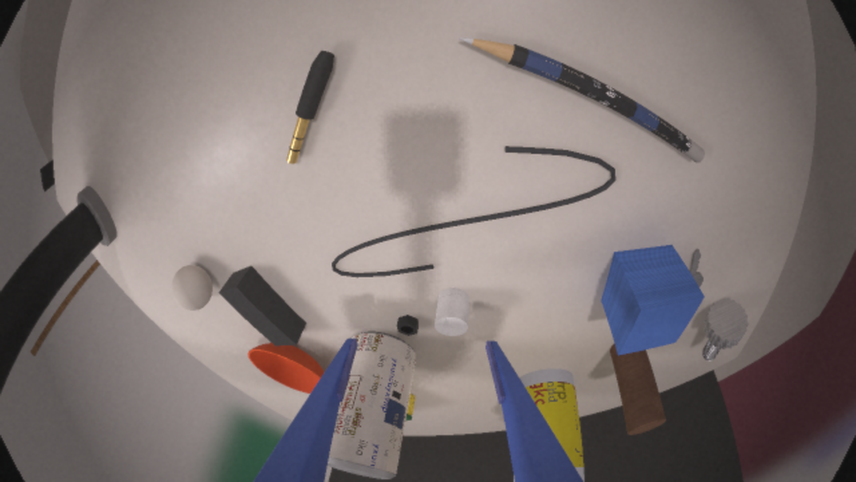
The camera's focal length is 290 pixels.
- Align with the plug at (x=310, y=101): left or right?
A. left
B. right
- A
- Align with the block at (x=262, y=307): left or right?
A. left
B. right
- A
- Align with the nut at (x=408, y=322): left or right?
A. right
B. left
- B
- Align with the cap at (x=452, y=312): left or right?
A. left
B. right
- B
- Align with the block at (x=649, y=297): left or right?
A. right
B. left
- A
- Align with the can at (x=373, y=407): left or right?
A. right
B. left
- B
